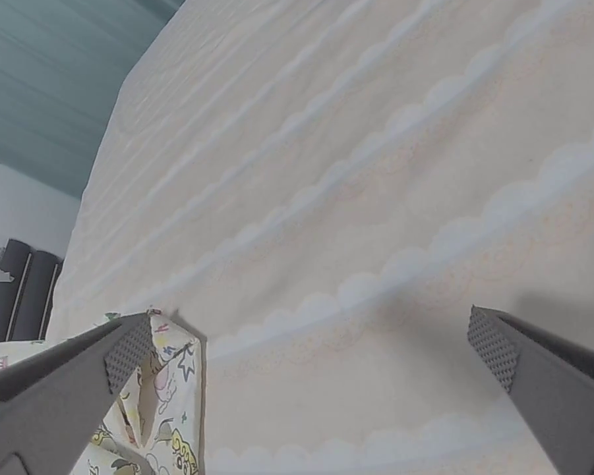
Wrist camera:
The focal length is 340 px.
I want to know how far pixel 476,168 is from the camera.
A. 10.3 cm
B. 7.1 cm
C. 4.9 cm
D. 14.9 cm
D
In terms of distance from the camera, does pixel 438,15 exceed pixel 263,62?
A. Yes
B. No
B
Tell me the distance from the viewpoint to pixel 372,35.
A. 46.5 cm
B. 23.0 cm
B
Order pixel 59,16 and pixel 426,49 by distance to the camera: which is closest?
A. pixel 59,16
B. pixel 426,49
B
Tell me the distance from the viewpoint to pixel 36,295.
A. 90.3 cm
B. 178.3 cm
B
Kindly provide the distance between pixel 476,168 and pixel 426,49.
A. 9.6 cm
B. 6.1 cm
A
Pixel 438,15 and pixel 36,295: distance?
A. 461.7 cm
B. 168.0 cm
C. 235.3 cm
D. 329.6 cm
C
